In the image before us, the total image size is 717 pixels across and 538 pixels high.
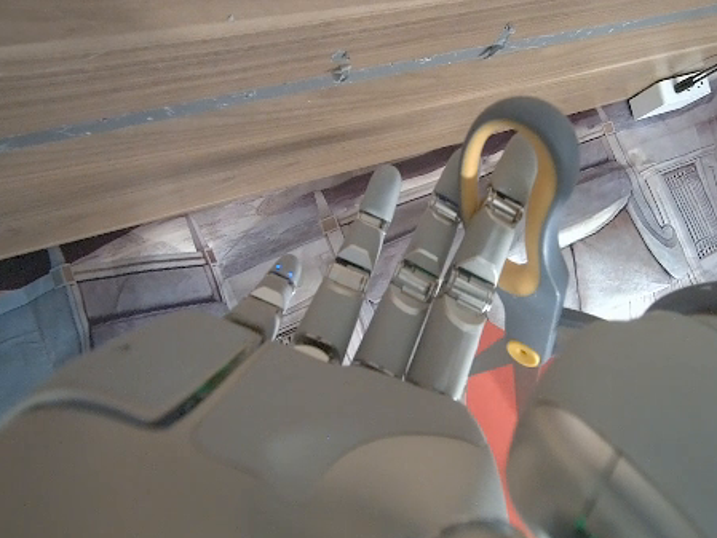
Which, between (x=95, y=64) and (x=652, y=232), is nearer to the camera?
(x=95, y=64)

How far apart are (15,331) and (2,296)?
0.048 metres

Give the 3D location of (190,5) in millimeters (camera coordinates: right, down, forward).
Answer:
(-93, -140, 228)

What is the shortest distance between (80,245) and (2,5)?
428mm

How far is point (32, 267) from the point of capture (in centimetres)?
56.4

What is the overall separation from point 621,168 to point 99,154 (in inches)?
32.40

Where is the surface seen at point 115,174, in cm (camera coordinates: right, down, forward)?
(-23.6, -8.5, 39.9)

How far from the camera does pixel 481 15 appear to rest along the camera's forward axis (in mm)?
300

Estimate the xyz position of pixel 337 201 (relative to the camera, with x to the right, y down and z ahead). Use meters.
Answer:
(-0.030, -0.102, 0.608)

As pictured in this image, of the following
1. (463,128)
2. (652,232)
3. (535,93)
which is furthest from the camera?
(652,232)

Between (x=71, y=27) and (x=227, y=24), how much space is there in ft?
0.259

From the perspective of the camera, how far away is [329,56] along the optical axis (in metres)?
0.305

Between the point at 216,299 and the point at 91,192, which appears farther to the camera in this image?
the point at 216,299

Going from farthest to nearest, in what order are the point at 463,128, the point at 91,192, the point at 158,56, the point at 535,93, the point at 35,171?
the point at 463,128, the point at 535,93, the point at 91,192, the point at 35,171, the point at 158,56

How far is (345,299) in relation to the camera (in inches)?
4.65

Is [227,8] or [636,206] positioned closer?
[227,8]

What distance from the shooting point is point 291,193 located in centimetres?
61.1

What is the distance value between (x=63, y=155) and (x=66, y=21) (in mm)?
154

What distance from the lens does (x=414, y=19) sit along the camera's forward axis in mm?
286

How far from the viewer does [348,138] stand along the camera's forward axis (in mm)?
477

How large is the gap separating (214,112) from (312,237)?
0.275 meters

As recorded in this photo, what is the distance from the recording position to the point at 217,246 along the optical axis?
1.935 ft

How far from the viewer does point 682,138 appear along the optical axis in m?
0.694
